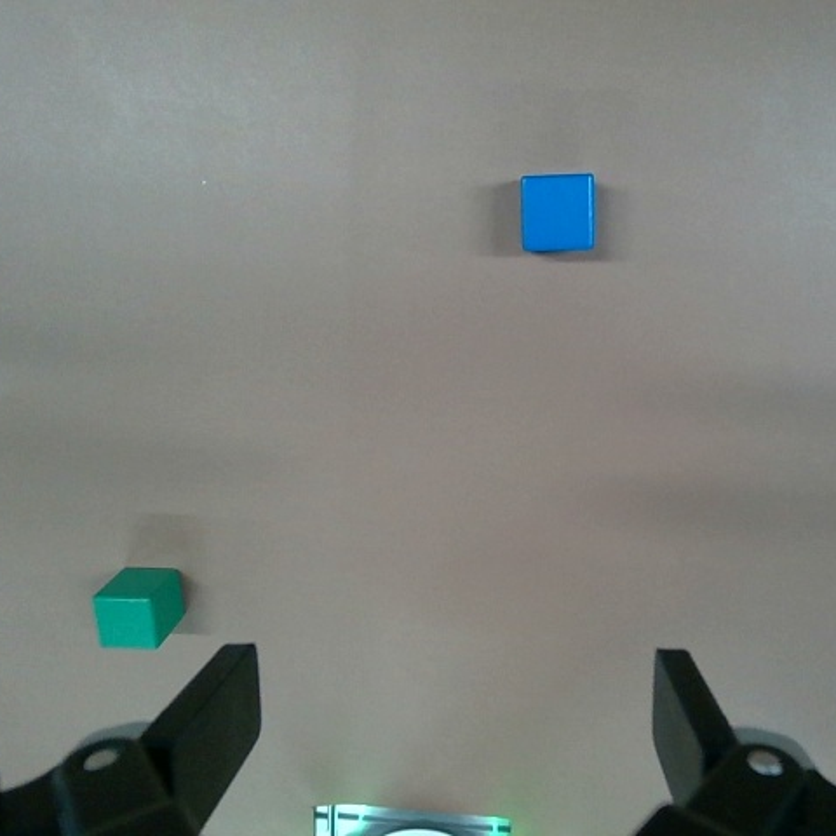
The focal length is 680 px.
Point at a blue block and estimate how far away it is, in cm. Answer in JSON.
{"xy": [559, 201], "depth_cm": 45.2}
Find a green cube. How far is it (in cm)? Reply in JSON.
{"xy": [138, 608], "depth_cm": 55.0}
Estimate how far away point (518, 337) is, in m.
0.531
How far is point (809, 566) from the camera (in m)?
0.588
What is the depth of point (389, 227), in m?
0.507
